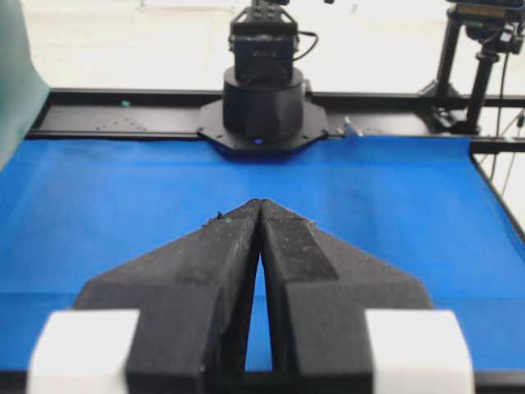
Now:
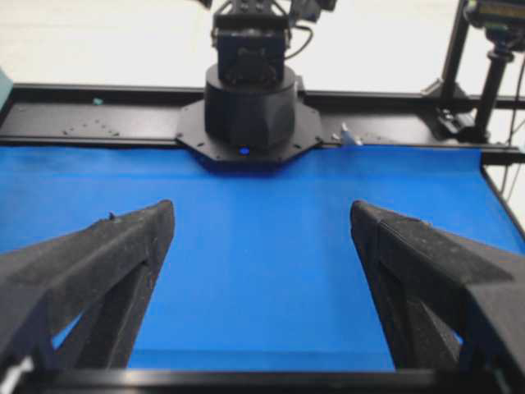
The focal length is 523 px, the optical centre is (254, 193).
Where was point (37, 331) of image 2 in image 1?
on the gripper
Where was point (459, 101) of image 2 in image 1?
[453, 100]
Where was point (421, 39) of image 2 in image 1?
[425, 53]
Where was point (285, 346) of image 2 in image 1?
hidden
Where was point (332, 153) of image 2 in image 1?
[337, 144]
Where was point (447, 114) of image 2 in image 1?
[442, 111]
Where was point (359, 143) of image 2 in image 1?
[361, 135]
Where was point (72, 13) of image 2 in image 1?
[89, 32]
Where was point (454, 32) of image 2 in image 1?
[446, 35]
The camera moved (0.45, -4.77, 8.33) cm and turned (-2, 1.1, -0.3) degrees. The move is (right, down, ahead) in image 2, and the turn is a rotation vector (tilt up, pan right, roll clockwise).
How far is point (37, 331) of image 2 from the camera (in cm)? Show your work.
Match in image 1: it moves with the camera, so can't triangulate
Estimated depth: about 9.0 cm
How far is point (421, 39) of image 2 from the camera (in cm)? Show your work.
Match in image 1: (425, 53)
Lens distortion: small
Corrected for the turn = (425, 53) rotated by (2, -1.1, 0.3) degrees = (416, 35)
Shift in x = 416 - 421 = -5 px, too small to triangulate
Estimated depth: about 264.6 cm
